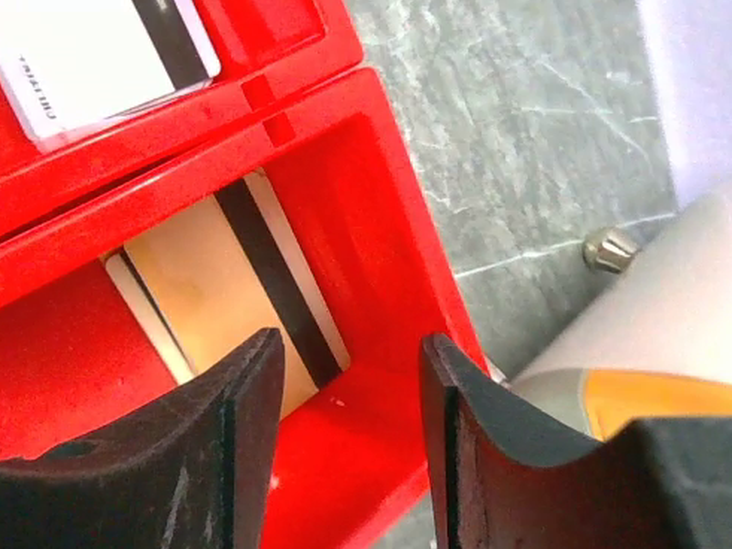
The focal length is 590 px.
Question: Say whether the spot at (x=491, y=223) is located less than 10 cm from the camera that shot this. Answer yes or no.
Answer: No

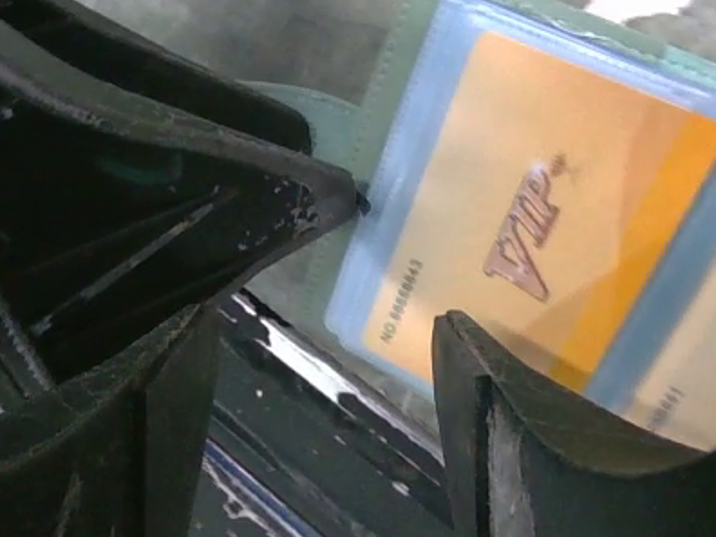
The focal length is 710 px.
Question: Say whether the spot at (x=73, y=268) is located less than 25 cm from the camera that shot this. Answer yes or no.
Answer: Yes

